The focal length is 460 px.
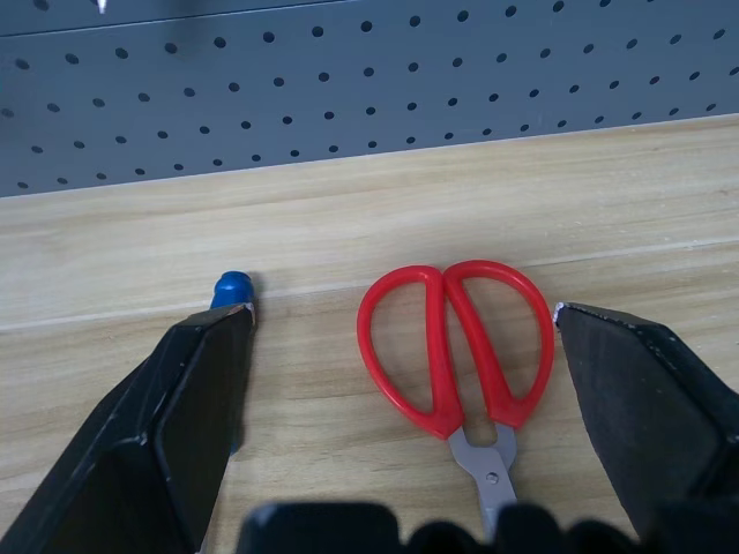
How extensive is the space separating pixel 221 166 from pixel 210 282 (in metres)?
0.082

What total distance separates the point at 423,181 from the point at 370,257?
0.201 ft

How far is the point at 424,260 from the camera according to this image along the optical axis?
0.783ft

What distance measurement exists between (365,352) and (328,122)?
0.455 ft

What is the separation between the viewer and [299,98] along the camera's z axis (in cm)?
24.9

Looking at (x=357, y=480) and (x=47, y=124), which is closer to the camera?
(x=357, y=480)

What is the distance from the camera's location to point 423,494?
0.580 feet

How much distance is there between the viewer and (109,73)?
0.229 meters

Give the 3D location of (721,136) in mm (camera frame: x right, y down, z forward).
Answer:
(211, -86, 268)

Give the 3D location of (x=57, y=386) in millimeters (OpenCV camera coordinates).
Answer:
(-148, 51, 213)

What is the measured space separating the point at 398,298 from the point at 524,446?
3.46 inches

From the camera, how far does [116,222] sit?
0.268 metres

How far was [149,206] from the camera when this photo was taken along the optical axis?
0.896ft

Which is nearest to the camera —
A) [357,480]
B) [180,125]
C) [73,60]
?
[357,480]

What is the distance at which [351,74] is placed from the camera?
9.43 inches

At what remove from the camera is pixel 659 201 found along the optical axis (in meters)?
0.244

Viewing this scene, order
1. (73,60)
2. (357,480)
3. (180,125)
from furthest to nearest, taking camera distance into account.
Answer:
1. (180,125)
2. (73,60)
3. (357,480)

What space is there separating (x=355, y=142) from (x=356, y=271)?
87 mm

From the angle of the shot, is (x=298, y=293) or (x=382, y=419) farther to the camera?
(x=298, y=293)

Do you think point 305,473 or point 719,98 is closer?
point 305,473

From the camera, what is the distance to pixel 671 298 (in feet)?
0.706

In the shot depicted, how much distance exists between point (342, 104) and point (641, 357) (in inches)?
8.65

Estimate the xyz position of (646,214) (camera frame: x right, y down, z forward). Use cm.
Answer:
(14.8, -3.5, 24.0)
